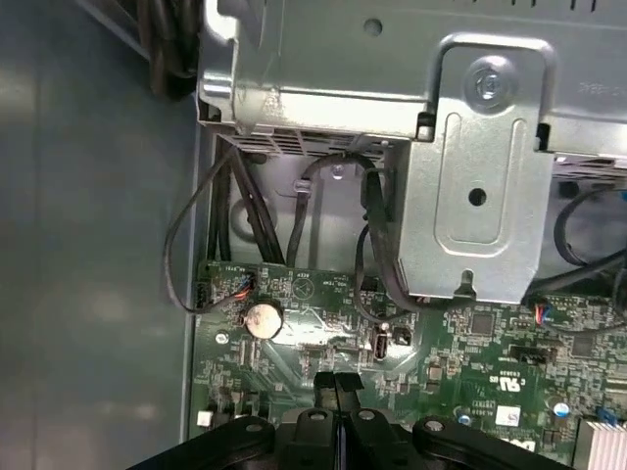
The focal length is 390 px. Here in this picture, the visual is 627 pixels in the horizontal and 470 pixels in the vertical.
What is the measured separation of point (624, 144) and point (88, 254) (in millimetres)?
181

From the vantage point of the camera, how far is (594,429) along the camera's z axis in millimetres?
215

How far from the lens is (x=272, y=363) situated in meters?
0.226

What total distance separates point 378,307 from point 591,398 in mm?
135

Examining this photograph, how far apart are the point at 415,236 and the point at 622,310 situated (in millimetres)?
161

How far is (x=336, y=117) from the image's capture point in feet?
0.434

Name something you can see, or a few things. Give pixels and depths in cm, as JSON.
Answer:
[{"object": "coin battery", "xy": [263, 319], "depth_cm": 21.7}, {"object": "silver drive cage", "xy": [480, 196], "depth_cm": 13.1}]

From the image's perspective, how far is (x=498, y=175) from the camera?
130mm

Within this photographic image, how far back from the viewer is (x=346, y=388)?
5.46 inches

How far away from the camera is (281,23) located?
0.128m

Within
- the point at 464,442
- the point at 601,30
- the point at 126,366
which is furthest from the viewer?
the point at 126,366

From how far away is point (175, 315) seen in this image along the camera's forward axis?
0.658ft

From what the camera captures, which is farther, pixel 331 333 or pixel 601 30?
pixel 331 333

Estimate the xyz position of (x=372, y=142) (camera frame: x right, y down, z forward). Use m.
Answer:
(0.023, -0.037, 0.146)

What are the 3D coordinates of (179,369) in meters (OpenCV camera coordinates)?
(-0.073, 0.072, 0.214)

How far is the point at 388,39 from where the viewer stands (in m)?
0.128

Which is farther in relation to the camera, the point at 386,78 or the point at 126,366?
the point at 126,366

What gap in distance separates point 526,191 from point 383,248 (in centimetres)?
5.2
